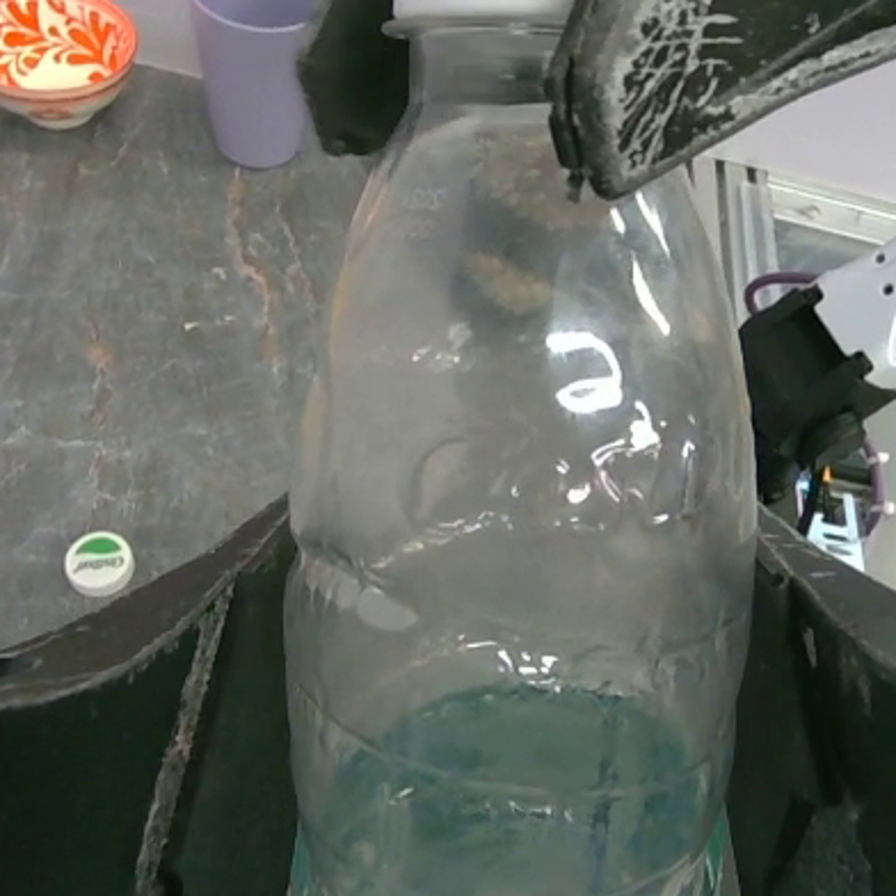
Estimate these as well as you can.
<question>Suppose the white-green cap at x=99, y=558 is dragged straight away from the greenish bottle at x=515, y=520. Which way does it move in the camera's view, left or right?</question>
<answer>left</answer>
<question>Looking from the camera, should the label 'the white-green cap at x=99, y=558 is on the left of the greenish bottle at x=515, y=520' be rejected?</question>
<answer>no</answer>
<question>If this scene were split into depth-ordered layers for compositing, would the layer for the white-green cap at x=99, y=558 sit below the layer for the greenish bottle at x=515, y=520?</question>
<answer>yes</answer>
